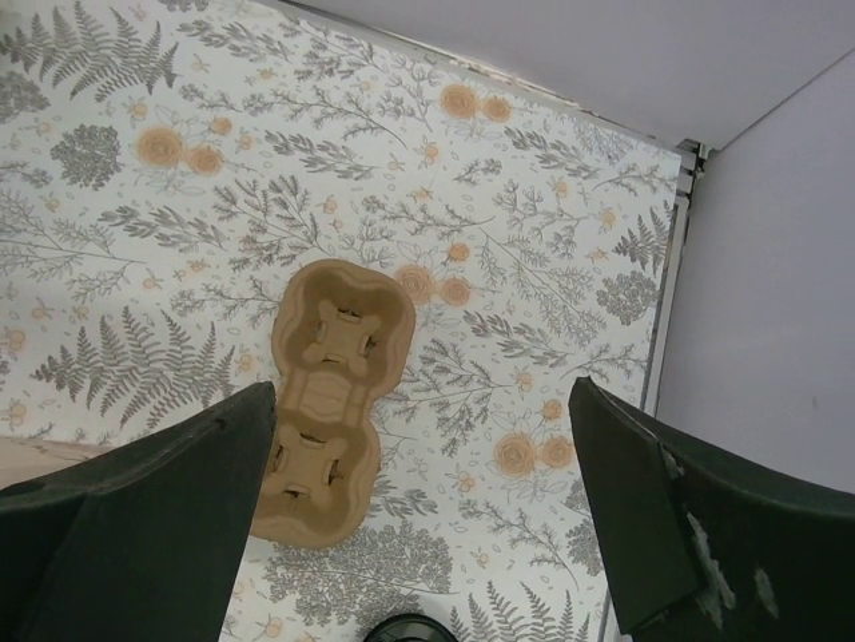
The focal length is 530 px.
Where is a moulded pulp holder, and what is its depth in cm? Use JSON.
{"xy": [345, 321], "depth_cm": 45.2}
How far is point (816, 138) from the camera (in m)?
0.449
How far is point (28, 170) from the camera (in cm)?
45.1
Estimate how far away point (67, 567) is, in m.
0.064
